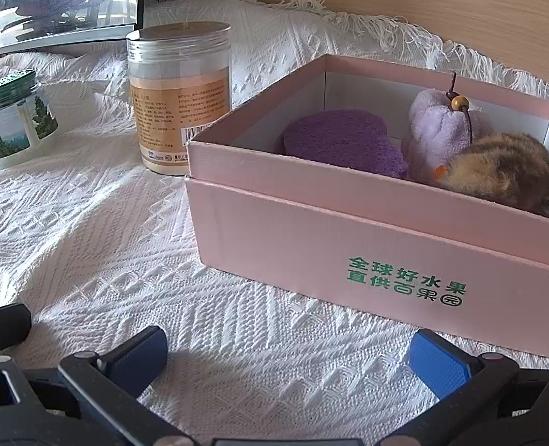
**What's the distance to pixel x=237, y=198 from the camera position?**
approximately 15.6 centimeters

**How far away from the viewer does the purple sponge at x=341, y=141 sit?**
approximately 22.7 centimeters

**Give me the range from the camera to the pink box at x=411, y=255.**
approximately 13.7 centimeters

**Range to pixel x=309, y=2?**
approximately 35.8 centimeters

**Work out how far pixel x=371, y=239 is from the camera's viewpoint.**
approximately 14.0 centimeters

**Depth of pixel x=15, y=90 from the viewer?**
approximately 27.5 centimeters

